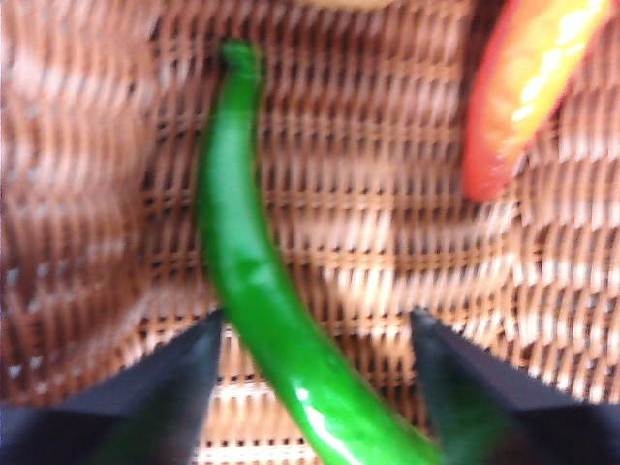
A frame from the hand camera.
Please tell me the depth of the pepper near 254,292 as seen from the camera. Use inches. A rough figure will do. Around 5 inches.
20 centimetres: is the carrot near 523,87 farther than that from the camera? No.
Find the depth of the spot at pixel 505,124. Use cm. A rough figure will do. Its depth is about 14 centimetres.
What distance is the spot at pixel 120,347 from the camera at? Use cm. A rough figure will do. 13 centimetres, roughly.
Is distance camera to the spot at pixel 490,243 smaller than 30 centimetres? Yes.
